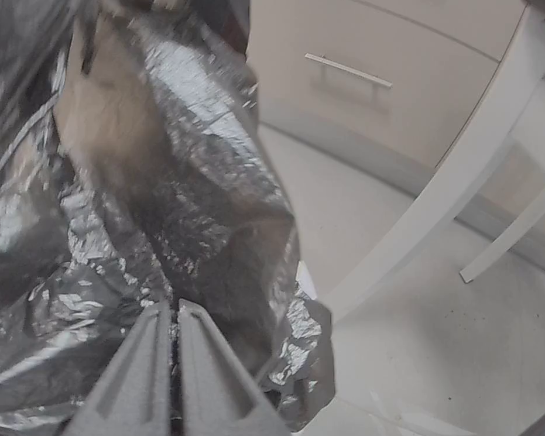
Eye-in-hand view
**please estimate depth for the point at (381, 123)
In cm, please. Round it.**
56

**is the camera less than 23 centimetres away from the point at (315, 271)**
No

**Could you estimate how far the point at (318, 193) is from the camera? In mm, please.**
611

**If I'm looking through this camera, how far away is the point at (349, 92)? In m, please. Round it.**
0.53

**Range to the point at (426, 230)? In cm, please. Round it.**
25

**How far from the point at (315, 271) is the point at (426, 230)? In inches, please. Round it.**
11

